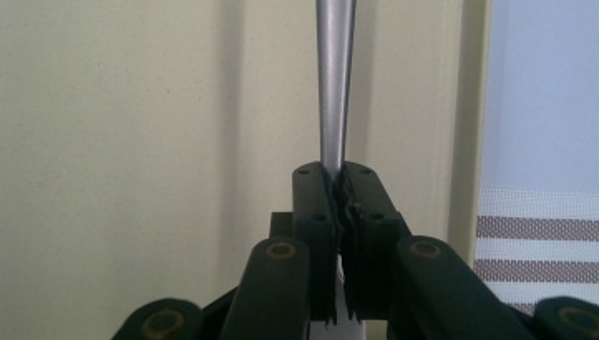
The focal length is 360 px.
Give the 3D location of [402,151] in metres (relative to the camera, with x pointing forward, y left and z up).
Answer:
(0.178, -0.051, 0.009)

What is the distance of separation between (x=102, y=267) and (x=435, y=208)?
16.1 centimetres

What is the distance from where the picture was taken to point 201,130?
0.167m

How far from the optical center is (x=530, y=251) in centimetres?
19.0

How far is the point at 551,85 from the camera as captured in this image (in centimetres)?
18.8

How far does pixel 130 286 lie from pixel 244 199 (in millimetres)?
66

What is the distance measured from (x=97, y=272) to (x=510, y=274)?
8.09 inches

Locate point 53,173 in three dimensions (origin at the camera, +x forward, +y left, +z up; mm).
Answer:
(160, 110, -1)

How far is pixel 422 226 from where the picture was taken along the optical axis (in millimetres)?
179

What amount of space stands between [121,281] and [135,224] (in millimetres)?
27

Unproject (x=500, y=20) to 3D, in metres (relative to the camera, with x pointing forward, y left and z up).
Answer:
(0.184, -0.103, 0.077)

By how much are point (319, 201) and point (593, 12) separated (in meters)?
0.208

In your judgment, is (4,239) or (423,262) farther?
(4,239)

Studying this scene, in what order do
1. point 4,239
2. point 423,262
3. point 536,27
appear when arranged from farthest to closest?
point 536,27 > point 4,239 > point 423,262

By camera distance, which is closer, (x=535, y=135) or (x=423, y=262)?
(x=423, y=262)

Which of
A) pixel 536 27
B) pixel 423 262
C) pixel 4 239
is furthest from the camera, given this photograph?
pixel 536 27

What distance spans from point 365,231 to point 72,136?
0.484 ft

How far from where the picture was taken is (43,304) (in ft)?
0.530

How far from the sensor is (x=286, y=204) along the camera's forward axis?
0.172m

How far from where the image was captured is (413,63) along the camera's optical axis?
0.177 meters

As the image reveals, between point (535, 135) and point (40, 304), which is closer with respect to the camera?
point (40, 304)

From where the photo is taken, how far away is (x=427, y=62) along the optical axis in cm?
17.7

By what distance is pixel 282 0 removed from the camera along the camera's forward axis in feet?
0.556
